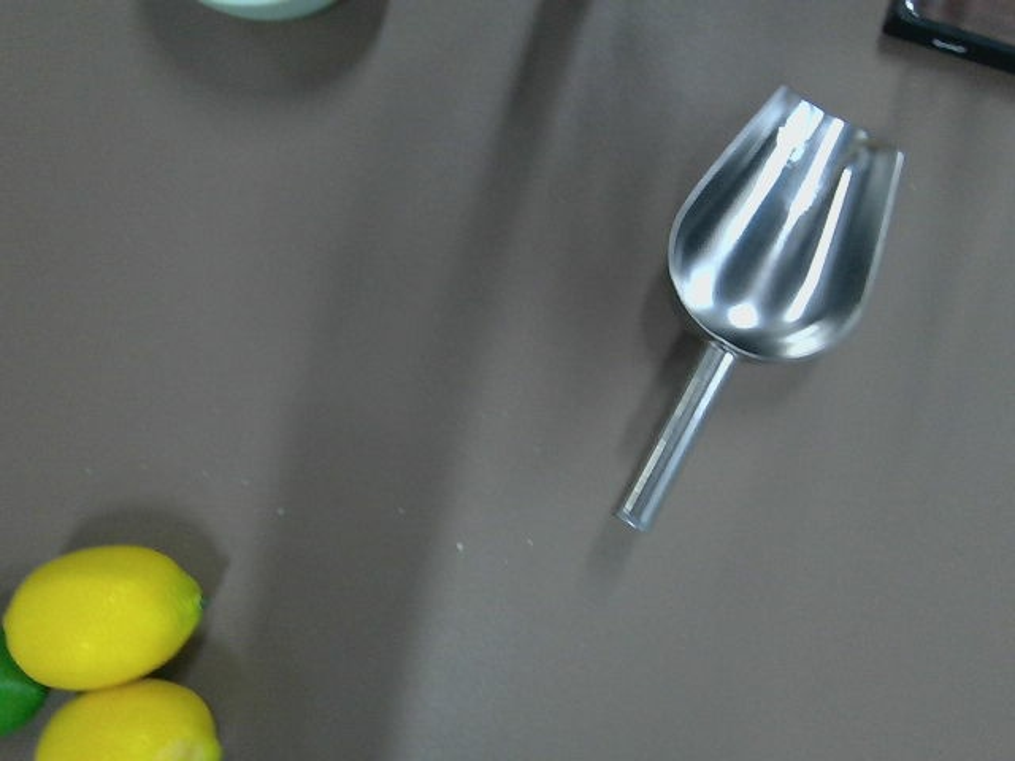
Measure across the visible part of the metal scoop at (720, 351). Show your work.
Actual span ~ 22.6 cm
Edge pixels: (625, 523), (847, 122)
Apparent span = sqrt((847 - 625)**2 + (523 - 122)**2) = 458 px
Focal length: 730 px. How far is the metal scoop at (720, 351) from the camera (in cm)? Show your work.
Distance from the camera = focal length * actual span / apparent span = 730 * 22.6 / 458 = 36.0 cm
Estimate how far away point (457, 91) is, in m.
0.390
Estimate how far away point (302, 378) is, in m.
0.391
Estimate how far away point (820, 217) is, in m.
0.361
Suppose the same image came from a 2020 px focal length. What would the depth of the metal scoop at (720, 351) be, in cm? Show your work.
Distance from the camera = focal length * actual span / apparent span = 2020 * 22.6 / 458 = 99.7 cm
